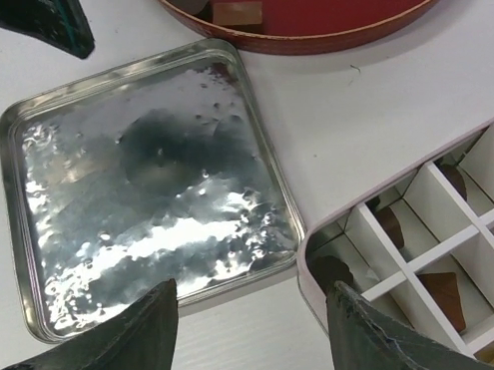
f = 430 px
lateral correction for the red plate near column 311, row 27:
Right: 4.4 centimeters
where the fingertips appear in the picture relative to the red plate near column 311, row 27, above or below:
Below
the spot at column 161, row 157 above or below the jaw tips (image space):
Above
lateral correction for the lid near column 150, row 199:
Left: 7.1 centimeters
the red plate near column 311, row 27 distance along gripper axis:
25.1 centimeters
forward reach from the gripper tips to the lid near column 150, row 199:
12.7 centimeters
